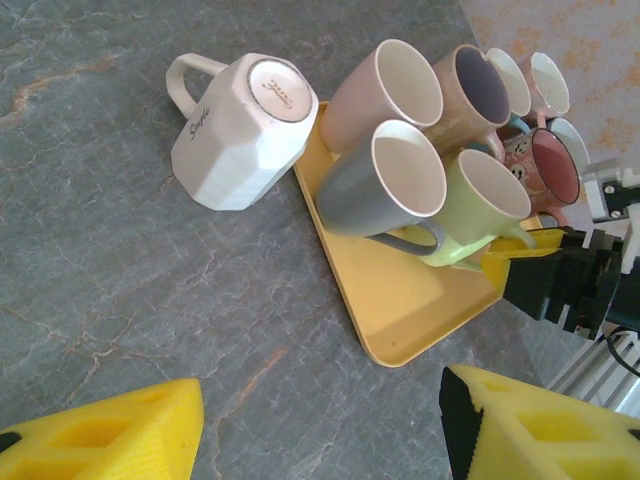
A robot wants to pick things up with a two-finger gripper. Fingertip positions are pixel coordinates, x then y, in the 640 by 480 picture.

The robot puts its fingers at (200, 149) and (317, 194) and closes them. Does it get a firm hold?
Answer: No

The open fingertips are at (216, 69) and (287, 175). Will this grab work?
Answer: Yes

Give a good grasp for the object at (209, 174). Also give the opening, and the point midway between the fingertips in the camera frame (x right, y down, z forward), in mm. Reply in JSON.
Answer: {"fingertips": [[198, 77], [304, 167]], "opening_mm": 90, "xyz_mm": [-42, -79, 265]}

